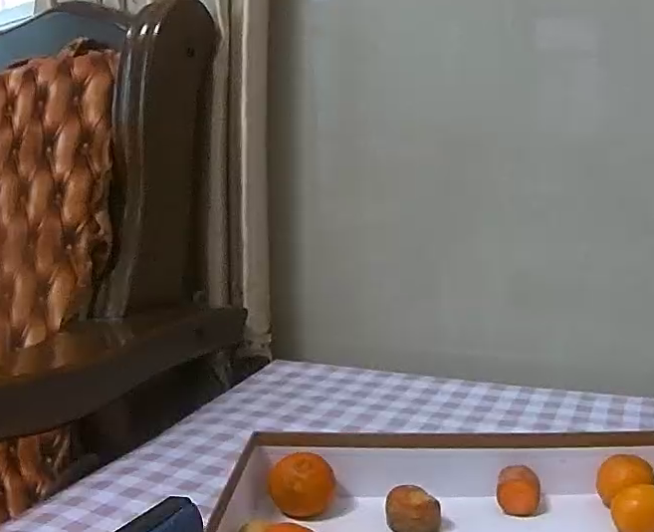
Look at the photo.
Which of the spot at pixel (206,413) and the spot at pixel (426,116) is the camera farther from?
The spot at pixel (426,116) is the more distant one.
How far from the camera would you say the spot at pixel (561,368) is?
Around 734 millimetres.
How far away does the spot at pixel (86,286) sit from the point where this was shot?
709 millimetres, roughly.
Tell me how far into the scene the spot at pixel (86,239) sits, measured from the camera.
Its depth is about 713 millimetres.
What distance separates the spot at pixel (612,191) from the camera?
692 millimetres.
